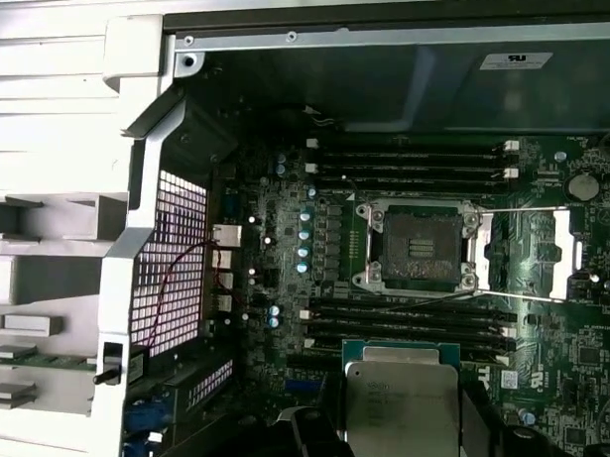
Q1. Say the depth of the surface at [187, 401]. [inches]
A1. Roughly 8.7 inches.

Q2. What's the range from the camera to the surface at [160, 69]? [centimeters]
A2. 18.2 centimeters or so.

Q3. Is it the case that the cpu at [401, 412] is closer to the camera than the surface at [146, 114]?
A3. Yep.

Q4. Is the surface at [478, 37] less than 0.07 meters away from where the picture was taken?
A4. Nope.

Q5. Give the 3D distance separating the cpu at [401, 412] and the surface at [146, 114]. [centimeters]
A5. I'd say 17.0 centimeters.

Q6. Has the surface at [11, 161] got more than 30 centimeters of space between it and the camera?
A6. Yep.

